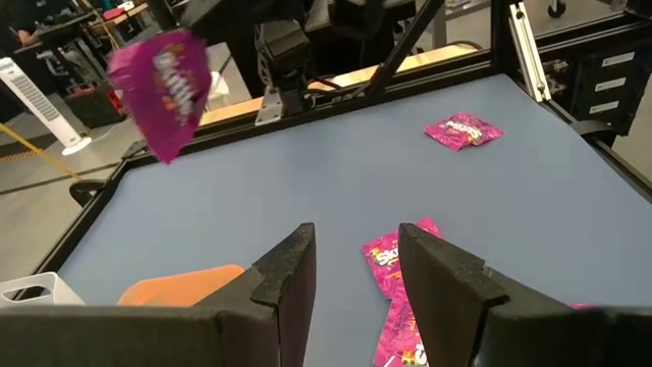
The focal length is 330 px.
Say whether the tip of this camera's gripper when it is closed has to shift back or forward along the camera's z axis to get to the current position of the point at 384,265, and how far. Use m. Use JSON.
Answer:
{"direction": "forward", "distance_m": 0.217}

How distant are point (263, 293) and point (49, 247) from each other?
2.770 metres

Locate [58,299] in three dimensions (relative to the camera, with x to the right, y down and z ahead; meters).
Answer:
(-0.265, 0.111, 0.321)

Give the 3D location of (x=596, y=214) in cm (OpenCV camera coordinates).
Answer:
(25.2, 2.6, 30.7)

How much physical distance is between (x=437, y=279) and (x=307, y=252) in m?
0.032

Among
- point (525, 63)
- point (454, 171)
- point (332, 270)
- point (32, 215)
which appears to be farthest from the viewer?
point (32, 215)

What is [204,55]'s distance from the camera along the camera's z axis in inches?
8.66

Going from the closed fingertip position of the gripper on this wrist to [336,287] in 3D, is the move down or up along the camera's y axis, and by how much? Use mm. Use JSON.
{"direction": "down", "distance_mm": 81}

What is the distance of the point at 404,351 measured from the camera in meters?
0.262

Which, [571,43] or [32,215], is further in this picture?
[32,215]

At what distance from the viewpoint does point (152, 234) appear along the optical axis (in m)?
0.477

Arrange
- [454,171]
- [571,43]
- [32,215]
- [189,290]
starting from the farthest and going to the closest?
[32,215]
[571,43]
[454,171]
[189,290]

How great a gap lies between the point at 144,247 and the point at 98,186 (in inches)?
8.99

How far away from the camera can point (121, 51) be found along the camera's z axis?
18.4cm

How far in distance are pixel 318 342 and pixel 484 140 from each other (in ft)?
1.049

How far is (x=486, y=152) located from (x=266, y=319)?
421 mm

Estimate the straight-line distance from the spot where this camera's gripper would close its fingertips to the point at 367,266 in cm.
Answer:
23.6

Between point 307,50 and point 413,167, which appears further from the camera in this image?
point 307,50

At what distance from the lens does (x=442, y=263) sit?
7.6 centimetres

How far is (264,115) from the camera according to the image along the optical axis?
62.4 centimetres

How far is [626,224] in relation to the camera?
292mm

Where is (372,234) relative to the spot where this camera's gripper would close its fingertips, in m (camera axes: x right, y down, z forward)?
(0.038, 0.034, 0.256)

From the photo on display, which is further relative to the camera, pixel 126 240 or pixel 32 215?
pixel 32 215

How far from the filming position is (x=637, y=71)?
534mm

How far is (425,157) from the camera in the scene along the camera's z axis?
1.441 feet

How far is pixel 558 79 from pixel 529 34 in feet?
0.423

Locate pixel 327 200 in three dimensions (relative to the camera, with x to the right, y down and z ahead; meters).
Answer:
(-0.001, 0.018, 0.429)
